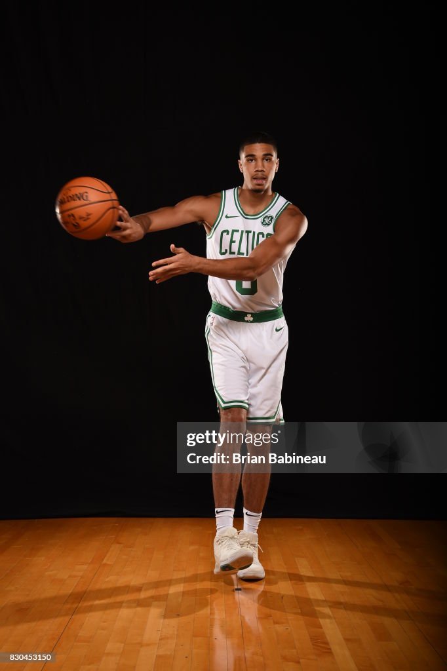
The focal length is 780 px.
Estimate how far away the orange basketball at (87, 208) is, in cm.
293.6
